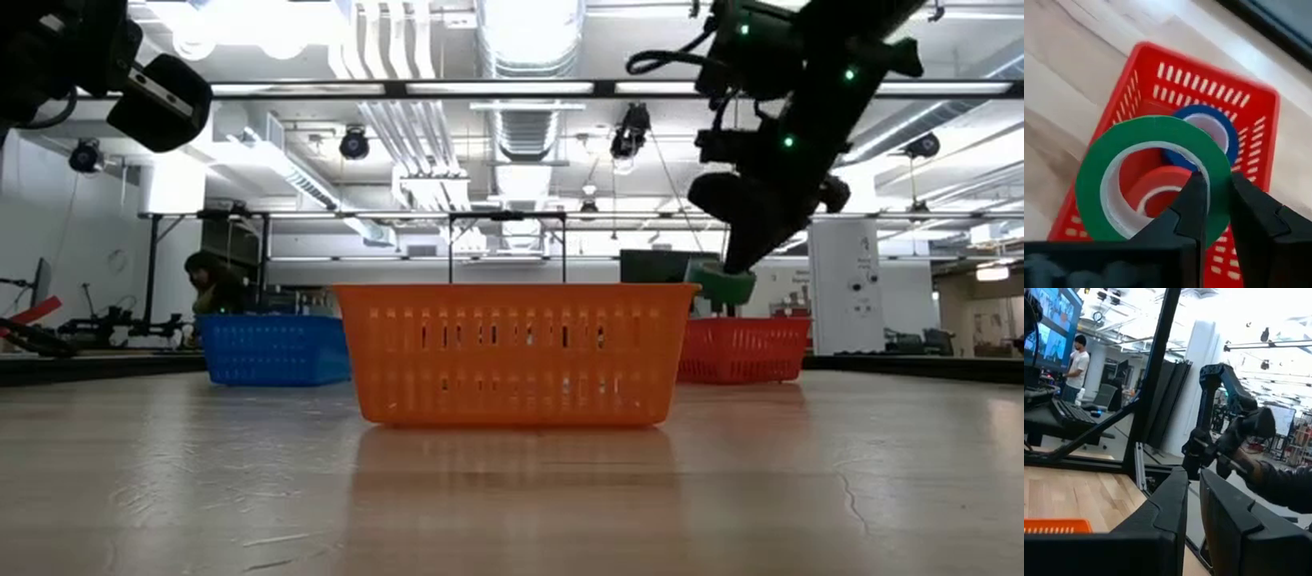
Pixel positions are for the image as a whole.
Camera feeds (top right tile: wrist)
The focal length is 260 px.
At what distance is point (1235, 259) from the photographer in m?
0.170

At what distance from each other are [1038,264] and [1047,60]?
236 mm

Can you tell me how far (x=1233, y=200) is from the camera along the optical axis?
3.57 inches

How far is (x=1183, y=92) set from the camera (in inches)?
8.31

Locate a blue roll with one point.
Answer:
(1210, 127)

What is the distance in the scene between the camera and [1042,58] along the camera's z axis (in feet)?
0.775

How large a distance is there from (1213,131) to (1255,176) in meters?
0.057

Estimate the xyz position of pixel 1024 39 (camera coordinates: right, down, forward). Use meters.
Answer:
(-0.124, -0.091, 0.240)

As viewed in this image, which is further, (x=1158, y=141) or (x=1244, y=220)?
(x=1158, y=141)

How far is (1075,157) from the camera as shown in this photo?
210 millimetres

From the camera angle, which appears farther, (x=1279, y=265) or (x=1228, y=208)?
(x=1228, y=208)

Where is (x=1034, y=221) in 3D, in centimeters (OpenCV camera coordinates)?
(-9.2, 5.4, 19.1)

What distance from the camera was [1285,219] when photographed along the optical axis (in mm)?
65

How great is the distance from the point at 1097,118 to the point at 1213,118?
0.313ft

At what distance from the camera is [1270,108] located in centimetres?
18.6

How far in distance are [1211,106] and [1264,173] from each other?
75mm

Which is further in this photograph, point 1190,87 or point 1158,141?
point 1190,87

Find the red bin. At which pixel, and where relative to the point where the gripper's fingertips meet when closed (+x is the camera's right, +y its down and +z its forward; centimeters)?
(1250,112), offset (4.3, -4.4, 9.6)

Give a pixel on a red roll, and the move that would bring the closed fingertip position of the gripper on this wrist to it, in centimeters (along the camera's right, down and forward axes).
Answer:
(1166, 183), offset (-2.4, 0.8, 6.9)

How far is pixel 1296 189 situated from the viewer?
0.227m
